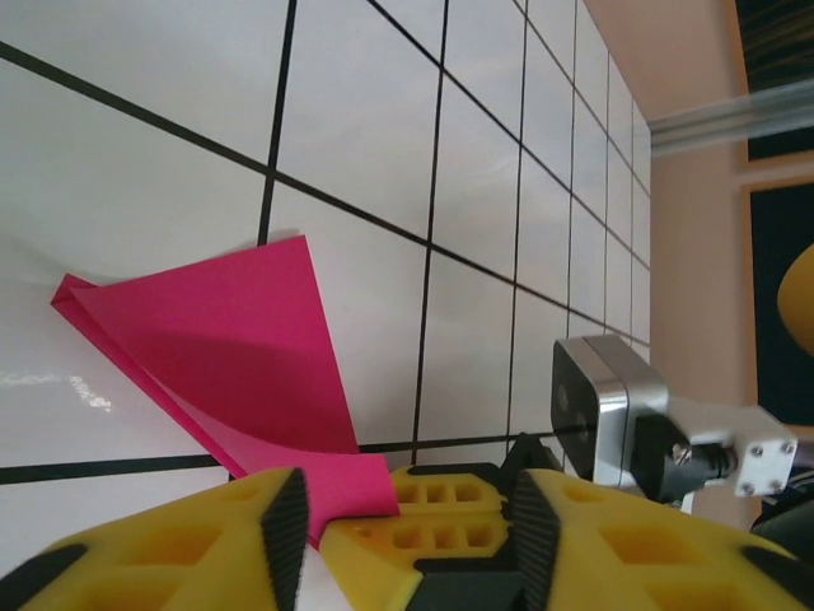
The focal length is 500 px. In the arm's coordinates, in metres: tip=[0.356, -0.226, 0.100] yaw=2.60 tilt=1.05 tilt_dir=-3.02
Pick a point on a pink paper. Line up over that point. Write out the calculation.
Pink paper: pixel (221, 337)
Going straight down, the gripper lands at: (162, 442)
Error right in the picture ≈ 0.018 m
Error up in the picture ≈ 0.032 m
Picture right, in the arm's axes = (cos(yaw), sin(yaw)) = (cos(2.60), sin(2.60)) = (-0.857, 0.516)
Picture up, in the arm's axes = (-sin(yaw), cos(yaw)) = (-0.516, -0.857)
Move = error right * picture right + error up * picture up = 0.018 * (-0.857, 0.516) + 0.032 * (-0.516, -0.857) = (-0.032, -0.018) m
Target = tip + move = (0.356, -0.226) + (-0.032, -0.018) = (0.324, -0.244) m
Distance to move = sqrt((-0.032)^2 + (-0.018)^2) = 0.037 m
Lined up already (within 0.02 m)? 0.037 >= 0.02, so no
